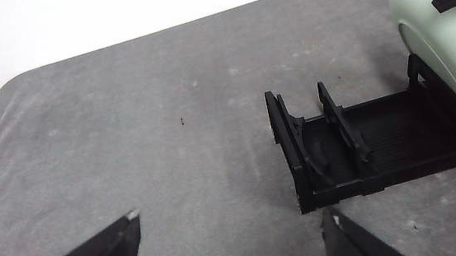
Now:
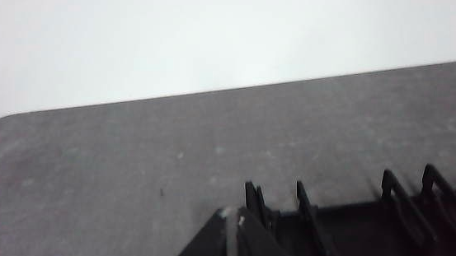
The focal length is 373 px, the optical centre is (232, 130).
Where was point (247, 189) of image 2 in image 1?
[267, 98]
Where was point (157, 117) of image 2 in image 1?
[165, 50]
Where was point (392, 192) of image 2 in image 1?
[420, 77]
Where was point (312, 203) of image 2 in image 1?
[336, 104]
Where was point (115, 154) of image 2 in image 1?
[130, 93]
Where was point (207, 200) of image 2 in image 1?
[228, 121]
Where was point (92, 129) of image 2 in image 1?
[103, 73]
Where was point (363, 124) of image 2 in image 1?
[380, 18]
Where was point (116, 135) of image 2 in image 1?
[128, 74]
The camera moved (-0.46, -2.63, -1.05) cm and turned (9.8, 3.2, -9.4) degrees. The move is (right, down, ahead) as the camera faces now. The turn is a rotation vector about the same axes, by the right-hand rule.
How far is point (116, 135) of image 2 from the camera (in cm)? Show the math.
Match in image 1: (128, 74)
Lens distortion: small
Corrected for the turn = (128, 74) rotated by (-9.8, -3.2, 9.4) degrees = (112, 120)
Parallax in y = 120 - 135 = -15 px
Pixels from centre = 120 - 130 = -10 px
Depth = (focal length * move down - pixels from centre * move ahead) / parallax = (373 * (-2.63) - (-10) * (-1.05)) / (-15) = (-980.99 - 10.5) / (-15) = -991.49 / (-15) = 66.1 cm
